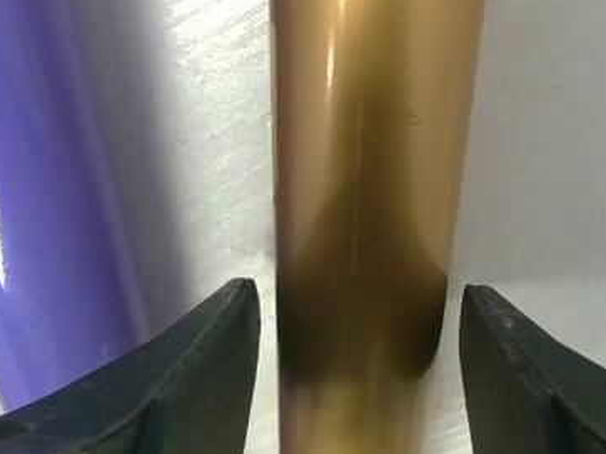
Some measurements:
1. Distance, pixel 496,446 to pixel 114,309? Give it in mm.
78 millimeters
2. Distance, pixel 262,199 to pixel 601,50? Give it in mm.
75 millimeters
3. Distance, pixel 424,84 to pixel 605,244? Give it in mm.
66 millimeters
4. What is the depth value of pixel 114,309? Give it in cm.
14.5 centimeters
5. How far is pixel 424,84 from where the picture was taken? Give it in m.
0.109 meters
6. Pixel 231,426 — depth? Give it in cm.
12.3 centimeters
